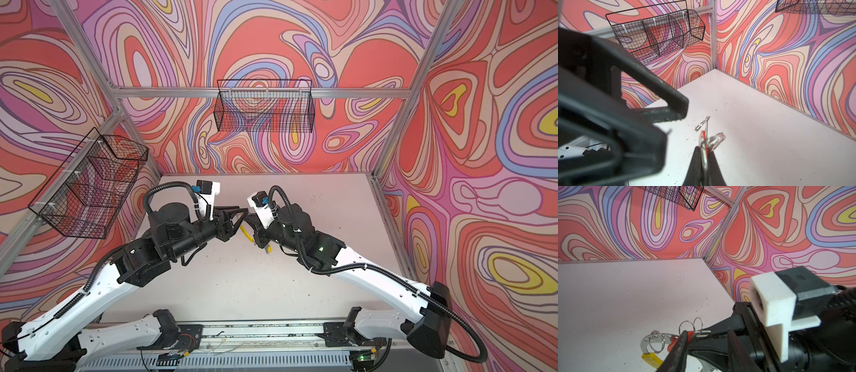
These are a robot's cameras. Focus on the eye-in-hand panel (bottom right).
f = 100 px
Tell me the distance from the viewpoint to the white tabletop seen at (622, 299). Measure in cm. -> 43.0 centimetres
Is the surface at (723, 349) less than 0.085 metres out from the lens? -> No
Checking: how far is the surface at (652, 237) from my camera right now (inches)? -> 23.2 inches
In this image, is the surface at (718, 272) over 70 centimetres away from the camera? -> Yes
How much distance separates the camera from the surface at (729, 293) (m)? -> 0.860 metres
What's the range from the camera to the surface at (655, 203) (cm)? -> 49.0 centimetres
